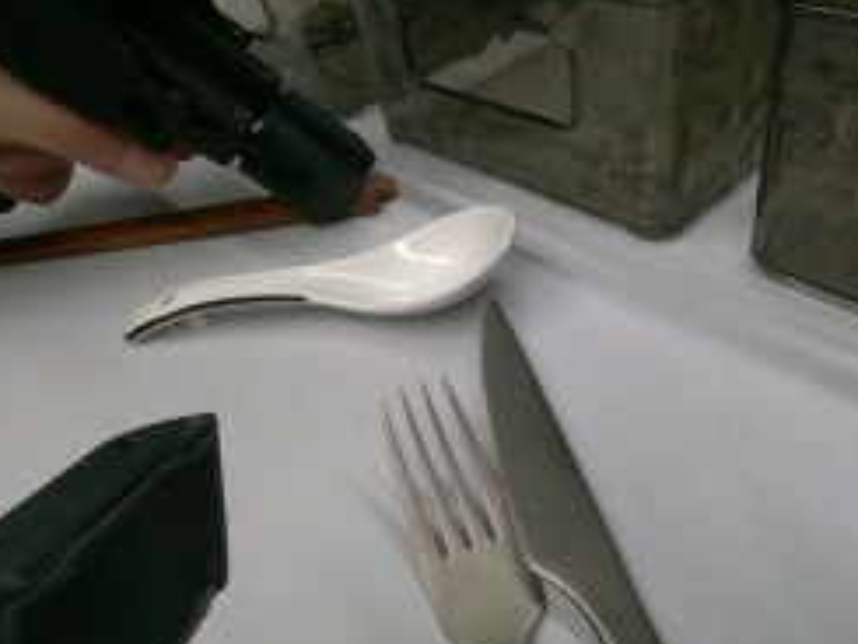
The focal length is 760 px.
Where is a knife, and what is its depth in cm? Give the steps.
Location: (576, 558)
Opposite edges: (551, 581), (617, 549)
Span in the image = √((617 − 551)² + (581 − 549)²) = 73 px
Actual span ≈ 1.6 cm
Depth = focal length × actual span / span in the image = 760 × 1.6 / 73 = 16.7 cm
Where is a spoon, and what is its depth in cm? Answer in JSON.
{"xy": [404, 278], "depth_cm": 23.4}
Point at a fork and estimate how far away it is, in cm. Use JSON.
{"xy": [481, 586], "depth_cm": 16.5}
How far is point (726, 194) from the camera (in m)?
0.259
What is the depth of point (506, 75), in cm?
25.3
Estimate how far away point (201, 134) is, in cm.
24.5
